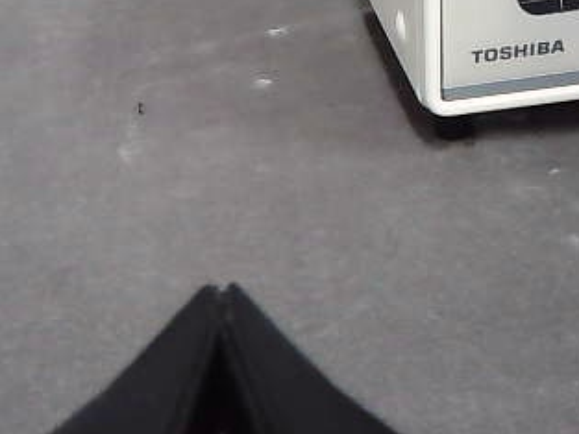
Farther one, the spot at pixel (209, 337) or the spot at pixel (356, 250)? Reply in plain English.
Comparing how far the spot at pixel (209, 337) and the spot at pixel (356, 250) are from the camera, the farther is the spot at pixel (356, 250).
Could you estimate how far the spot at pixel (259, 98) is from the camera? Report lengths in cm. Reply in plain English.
Along the camera's viewing axis, the spot at pixel (259, 98) is 49.3 cm out.
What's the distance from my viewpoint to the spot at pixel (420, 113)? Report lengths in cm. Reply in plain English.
In this image, the depth of the spot at pixel (420, 113) is roughly 46.1 cm.
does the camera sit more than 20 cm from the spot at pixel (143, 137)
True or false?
True
